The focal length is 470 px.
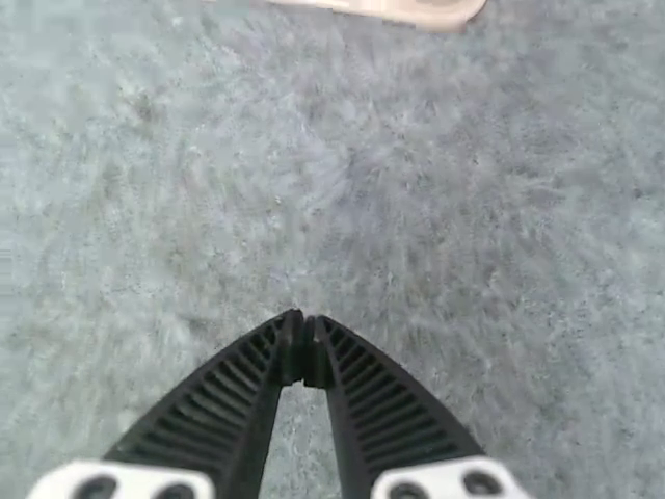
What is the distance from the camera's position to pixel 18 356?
16.3cm

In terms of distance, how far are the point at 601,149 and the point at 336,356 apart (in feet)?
0.394

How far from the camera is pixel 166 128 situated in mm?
176

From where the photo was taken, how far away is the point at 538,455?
146 millimetres

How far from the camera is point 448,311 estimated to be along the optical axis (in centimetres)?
15.6

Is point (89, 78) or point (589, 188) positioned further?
point (89, 78)

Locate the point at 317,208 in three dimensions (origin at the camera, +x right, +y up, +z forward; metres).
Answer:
(-0.009, 0.015, 0.166)

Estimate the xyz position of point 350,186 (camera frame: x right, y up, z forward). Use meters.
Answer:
(0.003, 0.023, 0.167)

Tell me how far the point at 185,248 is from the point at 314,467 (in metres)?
0.085

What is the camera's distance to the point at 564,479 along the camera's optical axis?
5.68 inches

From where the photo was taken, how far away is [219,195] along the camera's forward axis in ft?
0.556

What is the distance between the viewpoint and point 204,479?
0.074m

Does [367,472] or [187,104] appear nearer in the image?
[367,472]

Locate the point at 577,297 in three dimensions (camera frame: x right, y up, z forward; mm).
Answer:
(77, -16, 154)

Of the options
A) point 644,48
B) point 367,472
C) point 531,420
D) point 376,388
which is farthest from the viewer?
point 644,48

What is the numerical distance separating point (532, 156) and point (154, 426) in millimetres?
143

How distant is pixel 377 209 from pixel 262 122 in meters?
0.054

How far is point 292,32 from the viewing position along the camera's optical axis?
0.180 metres

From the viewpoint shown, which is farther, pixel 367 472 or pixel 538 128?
pixel 538 128

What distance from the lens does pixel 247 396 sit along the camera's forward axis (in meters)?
0.096

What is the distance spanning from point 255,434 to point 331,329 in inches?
1.53

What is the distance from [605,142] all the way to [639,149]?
12 millimetres

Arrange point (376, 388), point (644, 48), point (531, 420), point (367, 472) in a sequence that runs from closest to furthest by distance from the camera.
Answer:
point (367, 472) < point (376, 388) < point (531, 420) < point (644, 48)
